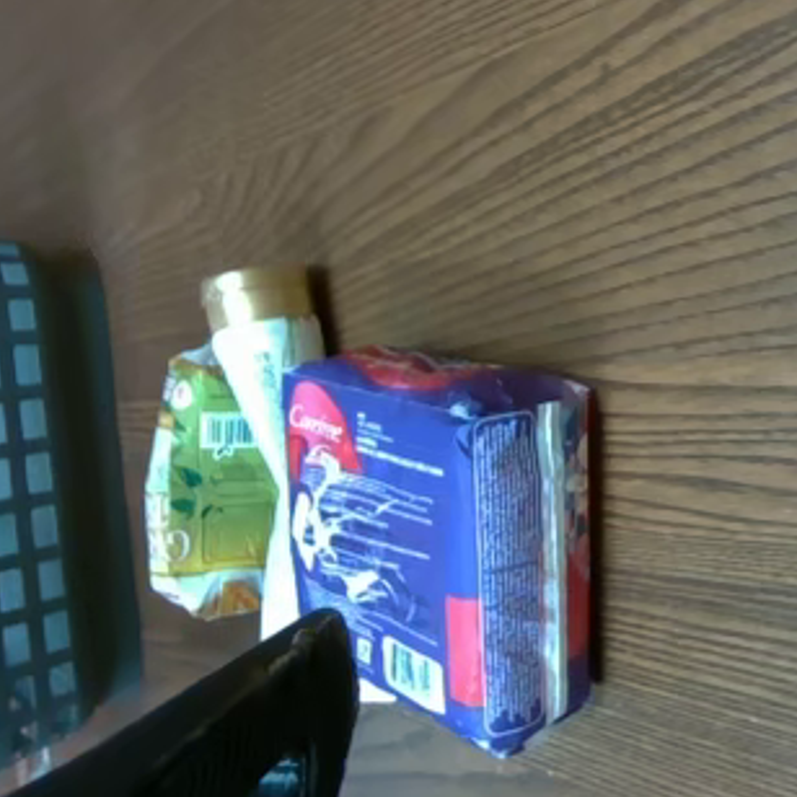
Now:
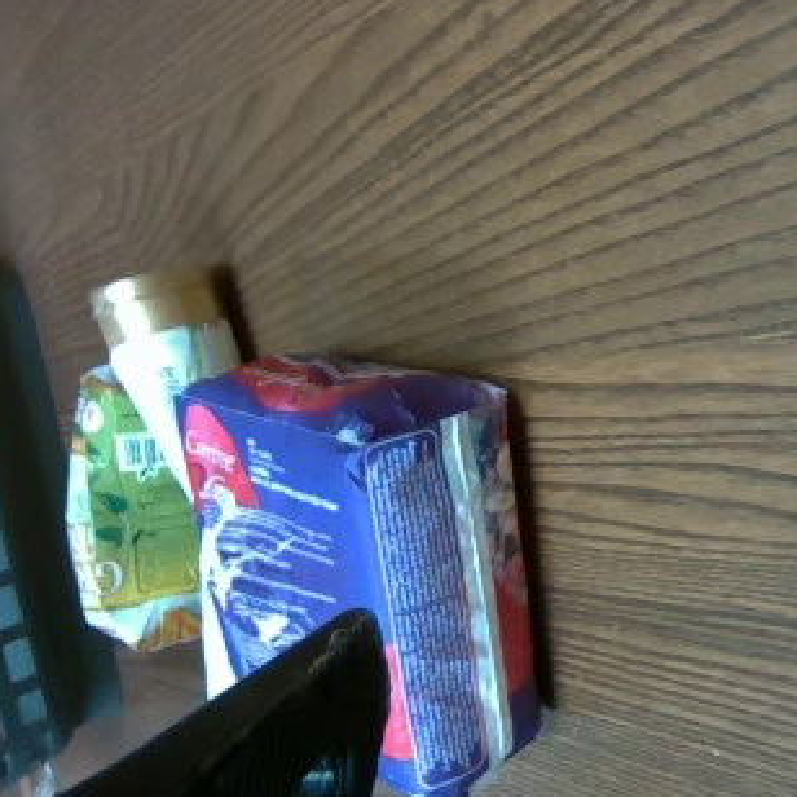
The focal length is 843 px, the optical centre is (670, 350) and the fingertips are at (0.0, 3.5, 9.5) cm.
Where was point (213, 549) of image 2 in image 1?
[314, 510]
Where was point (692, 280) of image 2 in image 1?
[770, 298]
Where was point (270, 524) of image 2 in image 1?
[371, 488]
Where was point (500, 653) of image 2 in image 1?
[565, 621]
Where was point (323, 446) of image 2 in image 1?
[436, 418]
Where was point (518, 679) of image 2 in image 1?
[577, 647]
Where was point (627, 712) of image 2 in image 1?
[672, 684]
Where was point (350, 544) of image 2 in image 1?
[451, 506]
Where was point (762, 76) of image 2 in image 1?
out of view
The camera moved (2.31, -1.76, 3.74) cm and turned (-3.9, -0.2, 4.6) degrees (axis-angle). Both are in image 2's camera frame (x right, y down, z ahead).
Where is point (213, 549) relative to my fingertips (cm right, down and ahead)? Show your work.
In image 1: (314, 510)
Lens distortion: small
With the camera's turn undone = (314, 510) rotated by (3.9, 0.2, -4.6) degrees = (333, 479)
Shift in x = 333 - 213 = 120 px
Pixels from centre = 333 - 670 = -337 px
Depth = (focal length * move right - pixels from centre * move ahead) / shift = (843 * 2.31 - (-337) * 3.74) / 120 = (1947.33 - (-1260.38)) / 120 = 3207.71 / 120 = 26.7 cm
Right of the camera: about -14.6 cm
Down from the camera: about 6.4 cm
From the fingertips = (right, down, depth) - fingertips = (-14.6, 6.4, 26.7) - (0.0, 3.5, 9.5) = (-14.6, 2.9, 17.2) cm
Is that point where the fingertips would close? no
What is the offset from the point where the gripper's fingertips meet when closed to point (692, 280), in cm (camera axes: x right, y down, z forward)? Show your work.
In image 1: (770, 298)
Lens distortion: small
With the camera's turn undone = (770, 298) rotated by (3.9, 0.2, -4.6) degrees = (767, 232)
Shift in x = 767 - 692 = 75 px
Pixels from centre = 767 - 670 = 97 px
Depth = (focal length * move right - pixels from centre * move ahead) / shift = (843 * 2.31 - 97 * 3.74) / 75 = (1947.33 - 362.78) / 75 = 1584.55 / 75 = 21.1 cm
Right of the camera = (x - centre x) * depth / focal length = (692 - 670) * 21.1 / 843 = 0.6 cm
Down from the camera = (y - centre y) * depth / focal length = (280 - 350) * 21.1 / 843 = -1.8 cm
From the fingertips = (right, down, depth) - fingertips = (0.6, -1.8, 21.1) - (0.0, 3.5, 9.5) = (0.6, -5.3, 11.6) cm
Is that point where the fingertips would close? no
